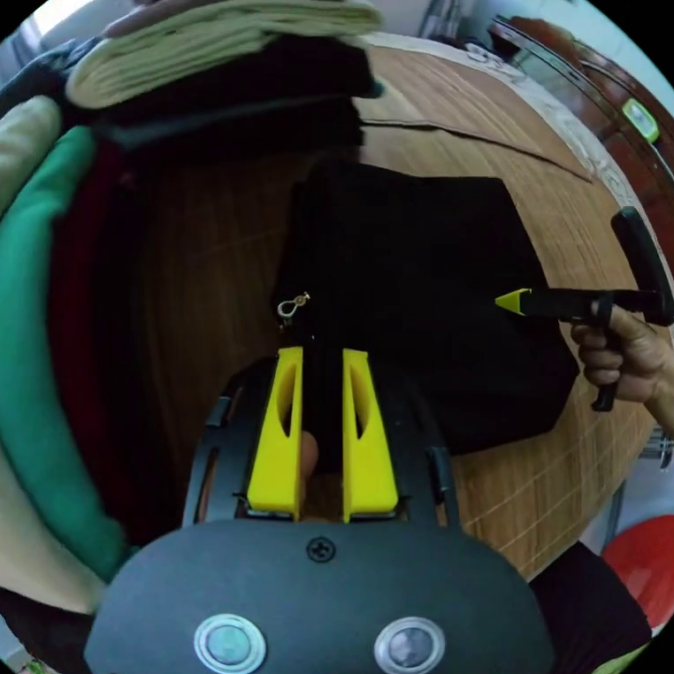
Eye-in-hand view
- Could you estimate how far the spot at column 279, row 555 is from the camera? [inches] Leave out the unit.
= 1.6
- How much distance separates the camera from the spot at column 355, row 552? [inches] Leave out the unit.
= 1.6
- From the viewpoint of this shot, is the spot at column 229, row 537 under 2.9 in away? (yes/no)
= yes
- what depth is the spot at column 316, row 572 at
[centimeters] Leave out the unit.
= 3.7
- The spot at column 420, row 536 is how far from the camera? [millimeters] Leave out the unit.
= 45
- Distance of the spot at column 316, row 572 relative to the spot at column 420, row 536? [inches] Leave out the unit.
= 1.0
